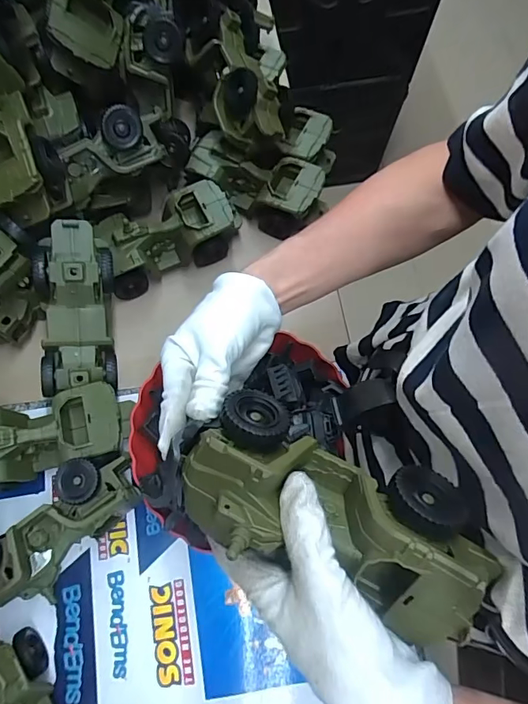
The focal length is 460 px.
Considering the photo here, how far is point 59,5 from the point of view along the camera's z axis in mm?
486

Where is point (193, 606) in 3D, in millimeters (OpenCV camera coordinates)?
(-75, 270, 468)

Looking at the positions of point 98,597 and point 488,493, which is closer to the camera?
point 488,493

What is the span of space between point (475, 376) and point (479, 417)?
2.3 cm

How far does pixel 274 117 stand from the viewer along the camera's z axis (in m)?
0.558

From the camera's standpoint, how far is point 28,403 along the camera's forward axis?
533mm

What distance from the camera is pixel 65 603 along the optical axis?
1.500 feet

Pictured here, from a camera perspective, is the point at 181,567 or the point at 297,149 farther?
the point at 297,149

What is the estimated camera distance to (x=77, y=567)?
472mm

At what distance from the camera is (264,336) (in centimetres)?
35.8

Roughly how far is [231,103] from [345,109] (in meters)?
0.826

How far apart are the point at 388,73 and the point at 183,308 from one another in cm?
95.3

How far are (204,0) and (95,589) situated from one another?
2.213 feet

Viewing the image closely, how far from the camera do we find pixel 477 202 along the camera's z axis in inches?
14.74

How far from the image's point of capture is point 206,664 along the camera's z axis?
0.449m

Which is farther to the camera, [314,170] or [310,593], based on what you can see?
[314,170]

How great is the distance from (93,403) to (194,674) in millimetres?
293

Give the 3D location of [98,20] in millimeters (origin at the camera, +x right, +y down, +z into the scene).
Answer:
(-185, -367, 514)

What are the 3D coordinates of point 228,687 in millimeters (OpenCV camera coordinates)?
(-36, 335, 440)

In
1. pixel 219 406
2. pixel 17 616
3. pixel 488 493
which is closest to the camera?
pixel 488 493

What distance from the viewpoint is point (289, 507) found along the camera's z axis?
0.829 ft

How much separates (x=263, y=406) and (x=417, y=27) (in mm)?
1169

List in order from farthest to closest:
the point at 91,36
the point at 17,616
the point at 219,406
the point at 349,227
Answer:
1. the point at 91,36
2. the point at 17,616
3. the point at 349,227
4. the point at 219,406
